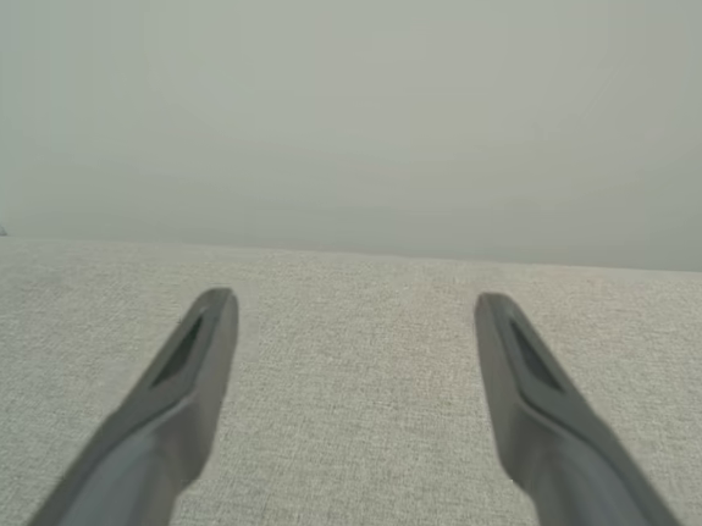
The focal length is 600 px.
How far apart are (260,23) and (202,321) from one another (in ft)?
1.960

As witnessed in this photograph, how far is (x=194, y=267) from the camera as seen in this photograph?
0.462 metres

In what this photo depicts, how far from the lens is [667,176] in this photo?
0.621m

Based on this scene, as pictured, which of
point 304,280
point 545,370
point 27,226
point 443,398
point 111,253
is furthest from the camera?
point 27,226

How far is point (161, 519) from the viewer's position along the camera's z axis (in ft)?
0.251

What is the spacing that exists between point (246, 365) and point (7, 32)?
0.608 metres

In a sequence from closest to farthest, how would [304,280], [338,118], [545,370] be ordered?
[545,370] < [304,280] < [338,118]

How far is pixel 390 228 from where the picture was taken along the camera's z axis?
71.7 centimetres

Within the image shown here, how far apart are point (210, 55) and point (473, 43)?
285 mm

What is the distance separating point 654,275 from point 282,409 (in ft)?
0.988

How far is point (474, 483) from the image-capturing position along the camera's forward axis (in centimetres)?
26.7

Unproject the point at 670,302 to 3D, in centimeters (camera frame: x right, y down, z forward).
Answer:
(21.2, 2.6, 40.5)

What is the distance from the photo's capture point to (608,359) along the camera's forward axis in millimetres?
342

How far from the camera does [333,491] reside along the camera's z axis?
0.266 meters

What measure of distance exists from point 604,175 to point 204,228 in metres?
0.480

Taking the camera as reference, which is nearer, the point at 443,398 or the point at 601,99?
the point at 443,398

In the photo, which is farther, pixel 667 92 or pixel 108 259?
pixel 667 92

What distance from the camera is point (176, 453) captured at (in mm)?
83

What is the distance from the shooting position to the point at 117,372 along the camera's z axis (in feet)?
1.119

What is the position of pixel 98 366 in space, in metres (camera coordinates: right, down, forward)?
(-0.148, 0.061, 0.348)

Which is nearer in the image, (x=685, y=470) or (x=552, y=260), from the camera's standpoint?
(x=685, y=470)

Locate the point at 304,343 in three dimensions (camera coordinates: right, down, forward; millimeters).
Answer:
(-29, 48, 362)

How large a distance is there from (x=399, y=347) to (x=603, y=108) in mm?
388
